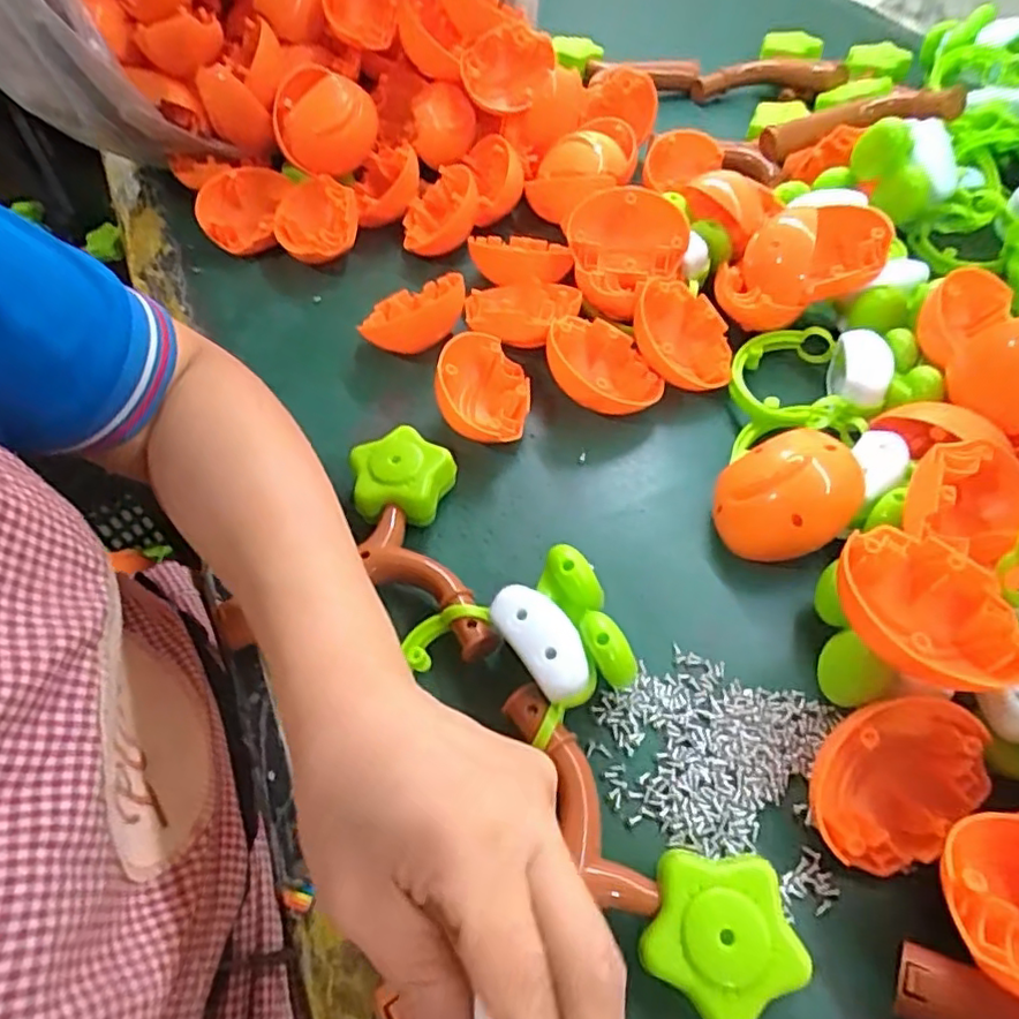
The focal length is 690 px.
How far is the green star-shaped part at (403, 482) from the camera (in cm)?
45.7
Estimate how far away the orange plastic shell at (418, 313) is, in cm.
53.9
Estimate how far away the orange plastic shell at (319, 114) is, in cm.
58.0
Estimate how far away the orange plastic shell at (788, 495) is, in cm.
42.7
